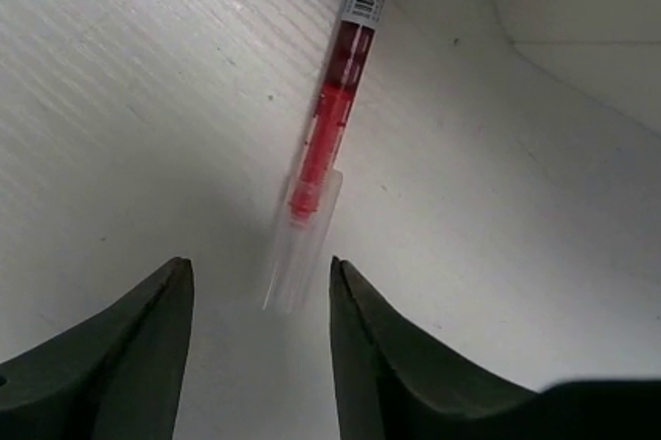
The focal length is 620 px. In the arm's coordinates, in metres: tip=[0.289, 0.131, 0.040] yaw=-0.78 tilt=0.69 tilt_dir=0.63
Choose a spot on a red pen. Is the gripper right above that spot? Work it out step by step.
Red pen: pixel (314, 185)
Spot straight below the gripper: (250, 241)
Error right in the picture ≈ 0.016 m
Error up in the picture ≈ 0.018 m
Picture right, in the arm's axes = (cos(yaw), sin(yaw)) = (cos(-0.78), sin(-0.78)) = (0.711, -0.703)
Picture up, in the arm's axes = (-sin(yaw), cos(yaw)) = (0.703, 0.711)
Move = error right × picture right + error up × picture up = 0.016 × (0.711, -0.703) + 0.018 × (0.703, 0.711) = (0.024, 0.002) m
Target = tip + move = (0.289, 0.131) + (0.024, 0.002) = (0.313, 0.133) m
Distance to move = √(0.024² + 0.002²) = 0.024 m
Lined up (within 0.02 m)? 0.024 ≥ 0.02, so no
